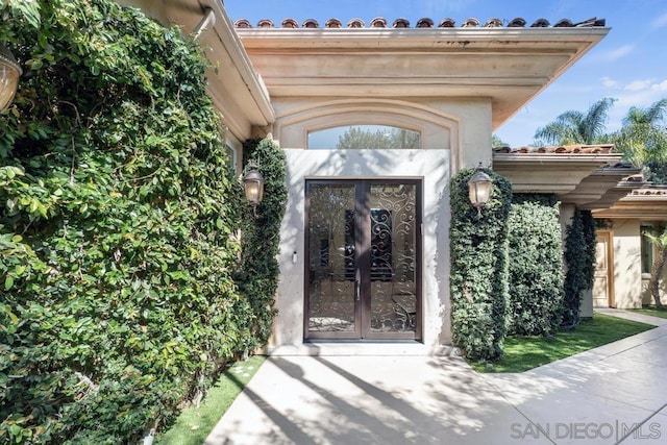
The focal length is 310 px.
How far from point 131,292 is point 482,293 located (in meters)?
5.71

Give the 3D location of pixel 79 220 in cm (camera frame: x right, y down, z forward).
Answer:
(-202, -2, 250)

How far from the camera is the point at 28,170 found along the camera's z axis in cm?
227

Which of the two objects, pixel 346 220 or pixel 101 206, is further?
pixel 346 220

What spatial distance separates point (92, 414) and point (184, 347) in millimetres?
867

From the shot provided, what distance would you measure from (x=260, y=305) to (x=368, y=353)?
7.87 ft

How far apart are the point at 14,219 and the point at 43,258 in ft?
1.14

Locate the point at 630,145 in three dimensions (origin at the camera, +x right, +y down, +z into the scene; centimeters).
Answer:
(1524, -396, 1617)

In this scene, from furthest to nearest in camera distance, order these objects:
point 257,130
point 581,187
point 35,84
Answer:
point 581,187, point 257,130, point 35,84

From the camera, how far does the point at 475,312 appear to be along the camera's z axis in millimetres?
6023

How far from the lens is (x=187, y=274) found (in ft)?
10.7

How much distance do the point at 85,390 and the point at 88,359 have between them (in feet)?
0.84

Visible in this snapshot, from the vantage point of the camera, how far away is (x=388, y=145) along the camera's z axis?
711 centimetres

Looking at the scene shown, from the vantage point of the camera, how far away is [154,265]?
9.71 feet

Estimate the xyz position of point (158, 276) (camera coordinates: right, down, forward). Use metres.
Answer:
(-1.68, 0.52, 3.04)

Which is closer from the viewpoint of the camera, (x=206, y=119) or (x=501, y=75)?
(x=206, y=119)

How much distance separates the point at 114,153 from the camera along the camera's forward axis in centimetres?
278

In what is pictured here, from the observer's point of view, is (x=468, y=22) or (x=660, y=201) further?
(x=660, y=201)

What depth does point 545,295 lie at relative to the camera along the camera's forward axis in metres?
7.73

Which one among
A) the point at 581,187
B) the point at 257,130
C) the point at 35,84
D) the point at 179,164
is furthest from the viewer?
the point at 581,187

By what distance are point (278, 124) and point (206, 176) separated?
3.66 m

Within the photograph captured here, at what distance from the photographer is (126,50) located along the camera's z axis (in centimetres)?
265

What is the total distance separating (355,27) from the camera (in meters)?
5.85
